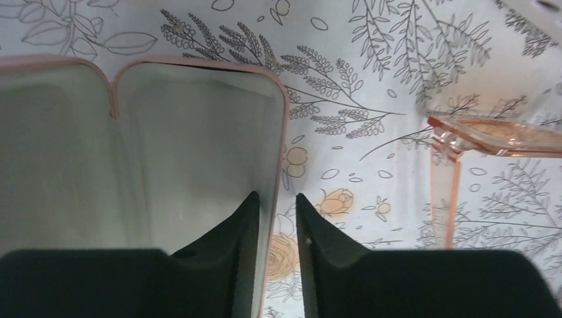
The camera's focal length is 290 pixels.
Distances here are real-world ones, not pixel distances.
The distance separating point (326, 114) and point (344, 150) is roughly 2.2 cm.
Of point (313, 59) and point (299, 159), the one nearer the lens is point (313, 59).
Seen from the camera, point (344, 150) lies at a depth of 14.9 cm.
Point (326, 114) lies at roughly 13.9 cm from the camera.
